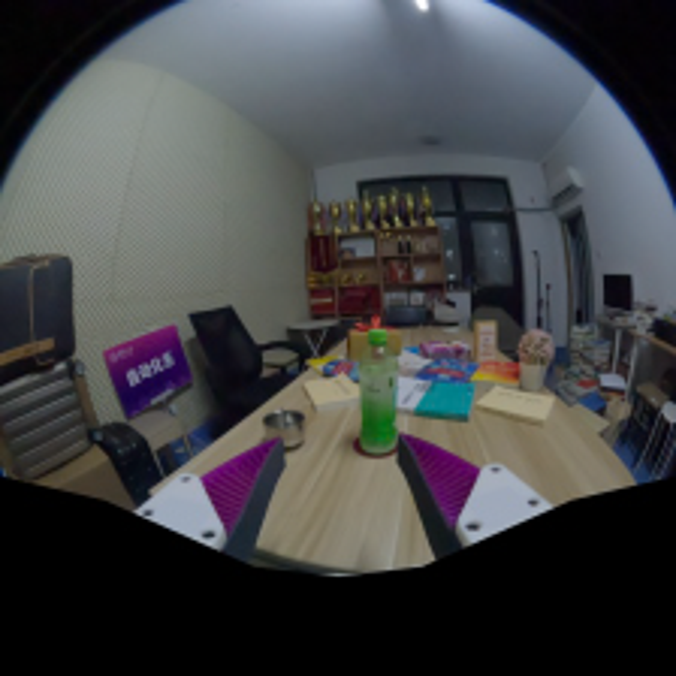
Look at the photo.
the small metal cup near <285, 430> depth (meters) ... 0.46
point <255, 258> vs the green bottle near <378, 402> nearer camera ... green bottle near <378, 402>
the purple sign near <146, 369> camera distance (meters) ... 1.26
more distant: point <324, 372> or the teal box near <448, 396> ... point <324, 372>
point <291, 194> camera distance (meters) ... 2.92
the wooden table near <339, 499> z distance from camera (meters) ... 0.33
